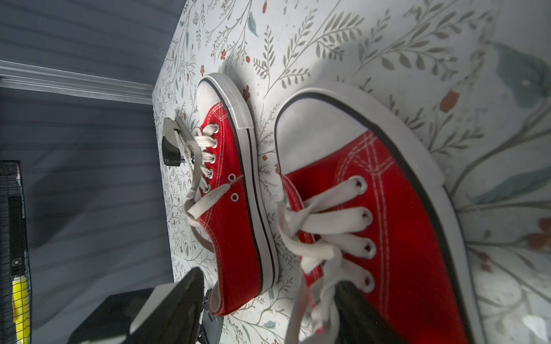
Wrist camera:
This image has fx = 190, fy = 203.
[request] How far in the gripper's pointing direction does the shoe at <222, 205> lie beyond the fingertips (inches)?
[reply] 3.6 in
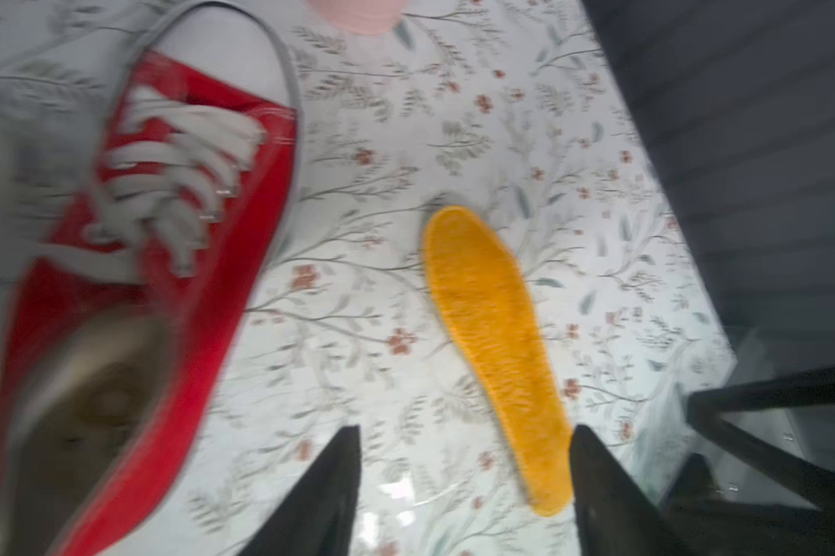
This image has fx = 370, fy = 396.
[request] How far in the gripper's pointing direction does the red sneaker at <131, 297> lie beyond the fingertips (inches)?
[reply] 2.2 in
